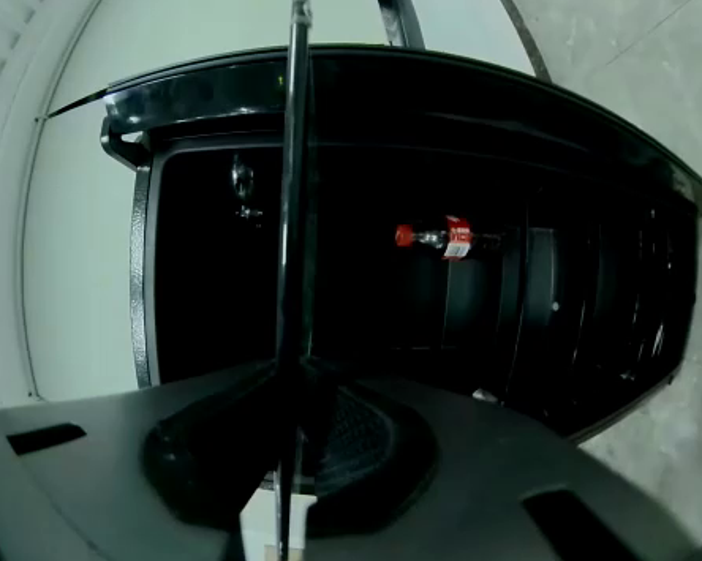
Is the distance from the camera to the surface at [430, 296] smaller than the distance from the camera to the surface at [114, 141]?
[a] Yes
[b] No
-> [b] No
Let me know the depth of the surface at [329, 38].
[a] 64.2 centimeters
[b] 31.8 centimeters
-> [a] 64.2 centimeters
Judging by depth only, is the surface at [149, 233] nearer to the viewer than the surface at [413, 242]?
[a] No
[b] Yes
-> [b] Yes
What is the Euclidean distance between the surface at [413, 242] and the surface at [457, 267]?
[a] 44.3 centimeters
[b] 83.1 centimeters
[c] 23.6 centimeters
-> [c] 23.6 centimeters
